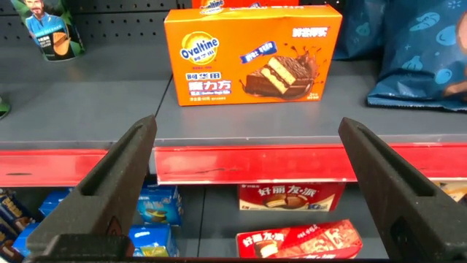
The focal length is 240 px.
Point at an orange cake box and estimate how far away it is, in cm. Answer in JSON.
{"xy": [250, 53], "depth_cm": 25.8}
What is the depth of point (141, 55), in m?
0.438
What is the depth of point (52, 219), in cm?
6.5
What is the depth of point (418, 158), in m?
0.245
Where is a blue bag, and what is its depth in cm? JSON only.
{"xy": [422, 81], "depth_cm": 26.0}
